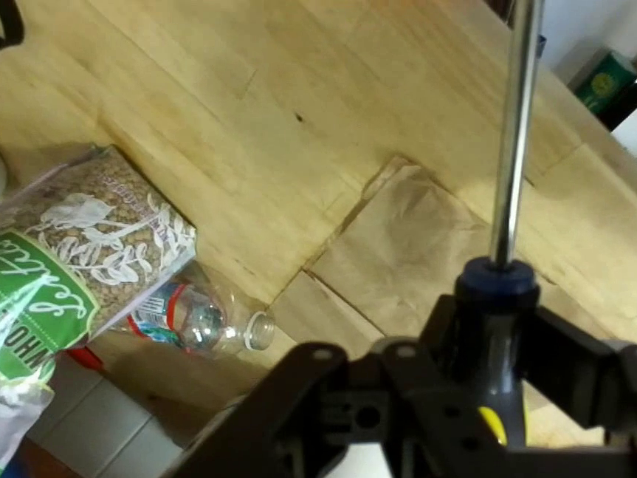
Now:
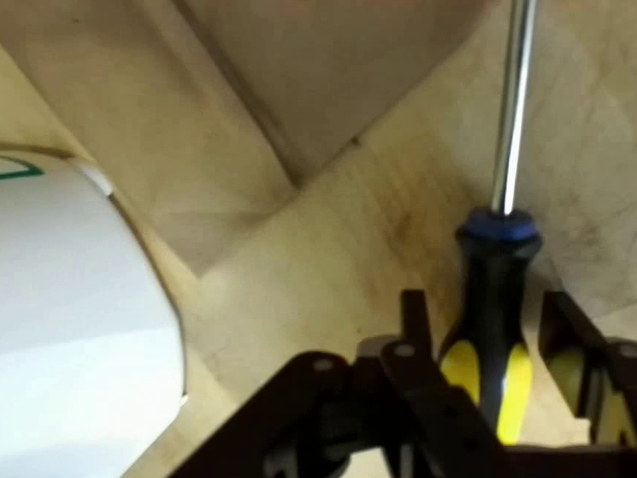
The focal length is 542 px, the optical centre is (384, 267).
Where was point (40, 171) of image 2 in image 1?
hidden
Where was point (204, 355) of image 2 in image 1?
hidden
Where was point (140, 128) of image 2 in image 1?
hidden
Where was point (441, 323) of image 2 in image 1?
hidden
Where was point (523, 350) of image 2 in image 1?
out of view
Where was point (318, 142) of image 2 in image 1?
hidden
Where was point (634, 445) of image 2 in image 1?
on the gripper
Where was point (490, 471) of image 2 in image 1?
on the gripper
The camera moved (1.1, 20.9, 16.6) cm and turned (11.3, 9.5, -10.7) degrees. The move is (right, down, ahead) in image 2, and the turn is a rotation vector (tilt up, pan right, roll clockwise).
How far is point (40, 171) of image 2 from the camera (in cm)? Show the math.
Same point in image 1: hidden, so can't triangulate
Estimated depth ≈ 20.5 cm
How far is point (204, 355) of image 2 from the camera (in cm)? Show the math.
Same point in image 1: hidden, so can't triangulate
Estimated depth ≈ 23.8 cm
